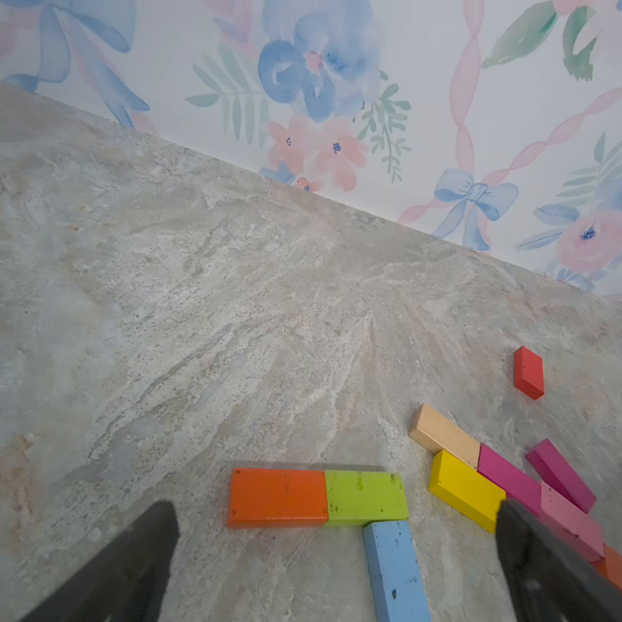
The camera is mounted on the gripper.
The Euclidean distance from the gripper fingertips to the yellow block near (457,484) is 0.201 m.
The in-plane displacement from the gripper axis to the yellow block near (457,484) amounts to 0.090 m to the right and 0.137 m down.
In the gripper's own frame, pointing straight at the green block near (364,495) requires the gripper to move down.
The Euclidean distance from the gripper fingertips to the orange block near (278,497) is 0.131 m.
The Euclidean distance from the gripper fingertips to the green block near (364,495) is 0.149 m.
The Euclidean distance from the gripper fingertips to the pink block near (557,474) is 0.303 m.
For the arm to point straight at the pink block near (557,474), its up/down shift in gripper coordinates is 0.170 m down.
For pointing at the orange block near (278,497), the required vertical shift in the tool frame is down.
